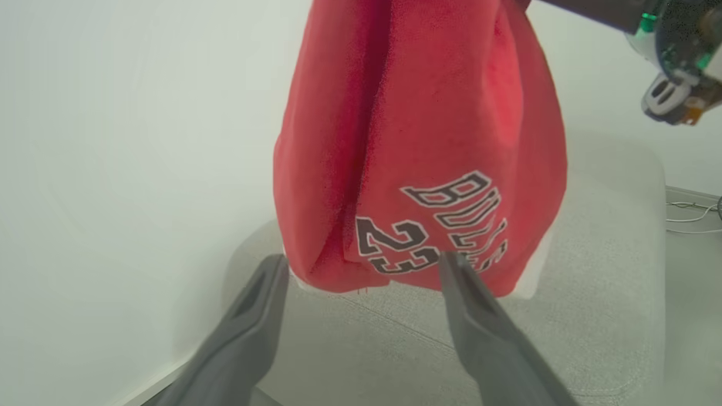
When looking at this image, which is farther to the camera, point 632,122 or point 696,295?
point 632,122

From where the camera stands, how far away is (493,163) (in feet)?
0.388

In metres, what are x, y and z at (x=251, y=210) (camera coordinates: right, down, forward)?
(-0.213, 0.016, 0.748)

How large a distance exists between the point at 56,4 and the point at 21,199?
229mm

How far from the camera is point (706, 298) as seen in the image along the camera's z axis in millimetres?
856

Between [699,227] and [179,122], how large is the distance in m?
1.497

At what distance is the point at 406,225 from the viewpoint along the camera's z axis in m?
0.134

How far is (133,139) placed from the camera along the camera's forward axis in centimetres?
53.7

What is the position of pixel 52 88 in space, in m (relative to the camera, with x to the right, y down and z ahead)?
(-0.361, -0.135, 0.449)

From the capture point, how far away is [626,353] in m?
0.330

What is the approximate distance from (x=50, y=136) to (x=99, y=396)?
0.414 meters

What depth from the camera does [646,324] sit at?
0.371 meters

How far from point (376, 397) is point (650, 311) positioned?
319 mm

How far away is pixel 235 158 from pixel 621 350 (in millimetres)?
627

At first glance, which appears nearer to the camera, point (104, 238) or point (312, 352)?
point (312, 352)

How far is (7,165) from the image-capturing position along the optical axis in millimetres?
429

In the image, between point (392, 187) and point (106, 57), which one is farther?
point (106, 57)

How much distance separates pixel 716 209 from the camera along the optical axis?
1184 millimetres

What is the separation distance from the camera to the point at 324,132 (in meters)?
0.118

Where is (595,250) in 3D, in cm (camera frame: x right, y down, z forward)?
(29.6, 6.0, 45.8)

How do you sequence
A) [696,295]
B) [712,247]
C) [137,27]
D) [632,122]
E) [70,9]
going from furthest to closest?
[632,122] > [712,247] > [696,295] > [137,27] > [70,9]

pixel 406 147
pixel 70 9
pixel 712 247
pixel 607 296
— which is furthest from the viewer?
pixel 712 247

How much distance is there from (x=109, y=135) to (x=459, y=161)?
0.544 metres
